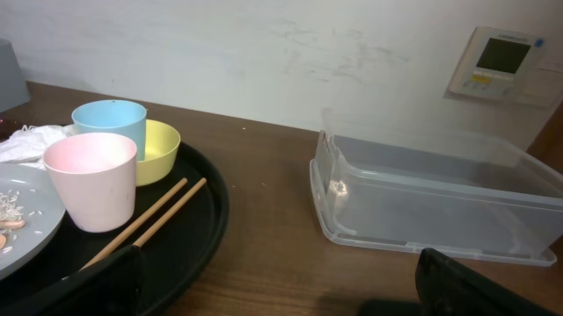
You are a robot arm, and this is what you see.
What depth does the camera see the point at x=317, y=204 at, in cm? roughly 38.7 cm
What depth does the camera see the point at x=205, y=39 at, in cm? roughly 54.6 cm
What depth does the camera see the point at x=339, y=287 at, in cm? roughly 28.9 cm
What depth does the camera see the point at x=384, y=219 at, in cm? roughly 33.0 cm
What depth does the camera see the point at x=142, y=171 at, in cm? roughly 34.3 cm
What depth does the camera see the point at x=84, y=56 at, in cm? roughly 56.9 cm
